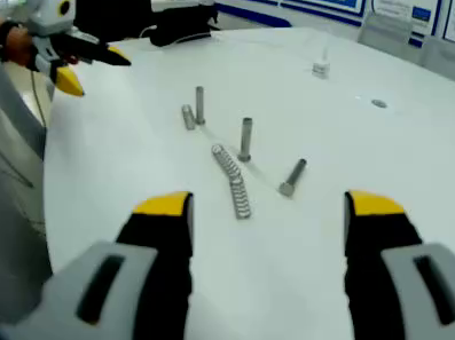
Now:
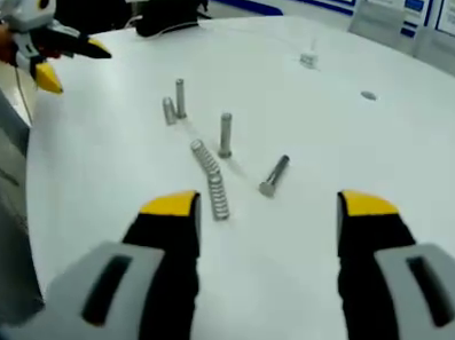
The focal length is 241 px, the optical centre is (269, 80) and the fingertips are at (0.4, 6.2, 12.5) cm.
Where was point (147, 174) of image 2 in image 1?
[166, 176]
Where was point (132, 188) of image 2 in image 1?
[147, 188]
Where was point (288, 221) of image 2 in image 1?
[305, 220]
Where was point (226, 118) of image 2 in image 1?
[247, 123]
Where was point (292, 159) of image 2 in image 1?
[309, 162]
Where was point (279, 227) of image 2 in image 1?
[296, 225]
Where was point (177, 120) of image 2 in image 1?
[196, 126]
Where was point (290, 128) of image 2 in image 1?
[305, 133]
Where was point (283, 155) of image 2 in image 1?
[301, 158]
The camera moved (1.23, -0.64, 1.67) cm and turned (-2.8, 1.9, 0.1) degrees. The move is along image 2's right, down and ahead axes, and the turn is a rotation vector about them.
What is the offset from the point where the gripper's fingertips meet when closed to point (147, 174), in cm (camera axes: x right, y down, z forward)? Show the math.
Match in image 1: (166, 176)
Lens distortion: too large to triangulate
Depth: about 22.5 cm
Right of the camera: about -13.4 cm
Down from the camera: about 10.3 cm
From the fingertips = (right, down, depth) - fingertips = (-13.4, 10.3, 22.5) - (0.4, 6.2, 12.5) = (-13.8, 4.1, 10.0) cm
Between the fingers? no
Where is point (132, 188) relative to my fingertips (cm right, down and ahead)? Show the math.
Match in image 1: (147, 188)
Lens distortion: too large to triangulate
Depth: about 20.2 cm
Right of the camera: about -14.2 cm
Down from the camera: about 11.2 cm
From the fingertips = (right, down, depth) - fingertips = (-14.2, 11.2, 20.2) - (0.4, 6.2, 12.5) = (-14.6, 5.0, 7.7) cm
Between the fingers? no
